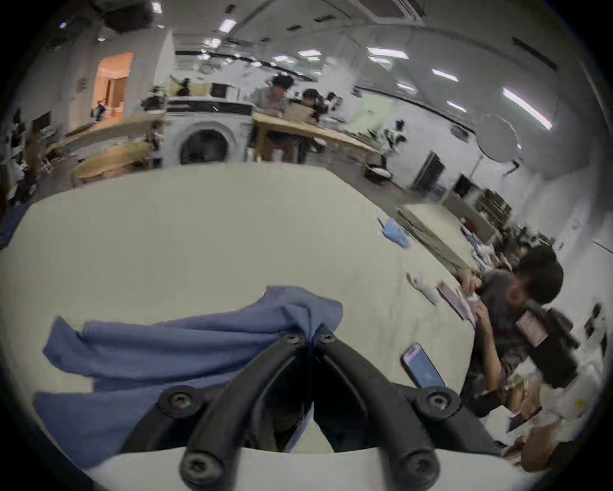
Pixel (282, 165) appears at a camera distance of 90.1 cm.
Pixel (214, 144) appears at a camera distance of 100.5 cm.
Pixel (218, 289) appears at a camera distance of 29.6 cm.
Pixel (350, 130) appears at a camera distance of 430.6 cm.
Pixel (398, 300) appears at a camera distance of 42.0 cm.
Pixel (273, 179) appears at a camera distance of 72.1 cm.
